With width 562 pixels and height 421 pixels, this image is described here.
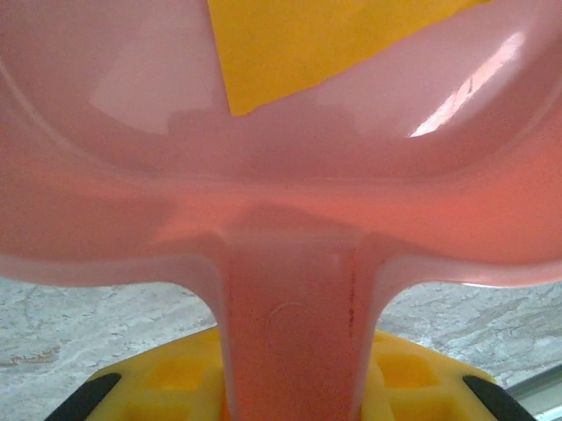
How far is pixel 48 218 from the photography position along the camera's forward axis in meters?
0.06

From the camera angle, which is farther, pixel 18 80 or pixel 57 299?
pixel 57 299

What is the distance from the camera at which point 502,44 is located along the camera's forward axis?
0.258 ft

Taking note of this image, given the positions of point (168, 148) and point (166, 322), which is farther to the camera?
point (166, 322)

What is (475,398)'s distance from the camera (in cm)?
5.7

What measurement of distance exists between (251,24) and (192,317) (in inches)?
3.86

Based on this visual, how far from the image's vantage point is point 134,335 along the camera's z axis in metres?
0.13

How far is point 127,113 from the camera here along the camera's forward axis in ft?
0.27

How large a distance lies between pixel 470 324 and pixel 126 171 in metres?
0.13

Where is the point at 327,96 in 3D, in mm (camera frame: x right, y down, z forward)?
(10, -27, 82)

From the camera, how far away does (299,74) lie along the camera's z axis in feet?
0.26

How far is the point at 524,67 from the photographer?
0.260 ft

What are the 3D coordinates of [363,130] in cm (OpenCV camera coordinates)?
(1.9, -2.0, 8.4)

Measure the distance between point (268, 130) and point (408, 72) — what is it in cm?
3.6

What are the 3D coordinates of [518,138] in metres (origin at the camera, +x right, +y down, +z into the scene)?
(0.055, -0.017, 0.080)

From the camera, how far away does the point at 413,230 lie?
64 mm

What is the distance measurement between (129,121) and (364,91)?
2.23 inches

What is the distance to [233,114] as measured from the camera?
8.2 centimetres

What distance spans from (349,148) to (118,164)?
0.06m

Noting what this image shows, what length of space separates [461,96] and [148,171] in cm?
7.9

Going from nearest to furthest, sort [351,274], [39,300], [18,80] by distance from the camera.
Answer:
1. [351,274]
2. [18,80]
3. [39,300]

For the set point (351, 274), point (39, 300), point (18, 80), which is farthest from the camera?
point (39, 300)
